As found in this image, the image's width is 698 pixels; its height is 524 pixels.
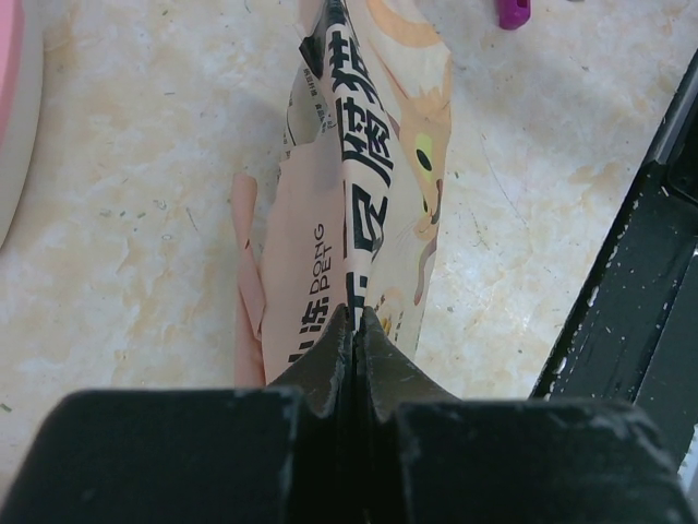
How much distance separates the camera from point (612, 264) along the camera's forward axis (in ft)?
1.147

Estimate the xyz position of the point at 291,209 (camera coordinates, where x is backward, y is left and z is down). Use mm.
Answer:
(-194, 28, -24)

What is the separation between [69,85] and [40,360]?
0.669 ft

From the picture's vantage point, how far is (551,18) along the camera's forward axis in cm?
39.3

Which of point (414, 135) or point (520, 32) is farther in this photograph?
point (520, 32)

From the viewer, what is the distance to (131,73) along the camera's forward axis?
32.9 centimetres

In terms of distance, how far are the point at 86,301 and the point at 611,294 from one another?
398 millimetres

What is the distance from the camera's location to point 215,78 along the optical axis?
33.7 centimetres

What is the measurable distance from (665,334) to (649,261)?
0.199ft

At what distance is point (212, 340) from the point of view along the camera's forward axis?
0.298m

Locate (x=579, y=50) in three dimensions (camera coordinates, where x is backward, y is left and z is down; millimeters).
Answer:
(-390, -208, -196)

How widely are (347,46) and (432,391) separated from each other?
0.126 m

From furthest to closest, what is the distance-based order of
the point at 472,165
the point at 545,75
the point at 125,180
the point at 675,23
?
the point at 675,23
the point at 545,75
the point at 472,165
the point at 125,180

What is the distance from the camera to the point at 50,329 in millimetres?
286

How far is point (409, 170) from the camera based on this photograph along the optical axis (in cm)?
17.2

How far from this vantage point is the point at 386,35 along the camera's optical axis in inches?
8.02

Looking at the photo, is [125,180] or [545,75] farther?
[545,75]

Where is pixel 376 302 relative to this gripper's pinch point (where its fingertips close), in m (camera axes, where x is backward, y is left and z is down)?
(-0.006, -0.007, -0.005)

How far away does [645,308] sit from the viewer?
13.55 inches

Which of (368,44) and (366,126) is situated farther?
(368,44)

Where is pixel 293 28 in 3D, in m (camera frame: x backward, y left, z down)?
(-0.355, 0.051, -0.196)

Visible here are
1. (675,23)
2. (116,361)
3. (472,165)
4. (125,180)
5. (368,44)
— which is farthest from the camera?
(675,23)

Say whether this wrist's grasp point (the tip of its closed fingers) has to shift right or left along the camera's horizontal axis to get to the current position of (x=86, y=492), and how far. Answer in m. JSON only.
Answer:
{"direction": "left", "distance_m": 0.020}

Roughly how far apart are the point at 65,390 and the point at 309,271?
0.219 m

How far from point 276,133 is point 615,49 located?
32.8 cm

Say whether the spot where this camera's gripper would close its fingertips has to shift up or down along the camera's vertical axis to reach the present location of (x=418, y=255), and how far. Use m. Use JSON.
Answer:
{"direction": "up", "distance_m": 0.022}

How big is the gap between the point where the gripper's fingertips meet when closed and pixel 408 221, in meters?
0.047
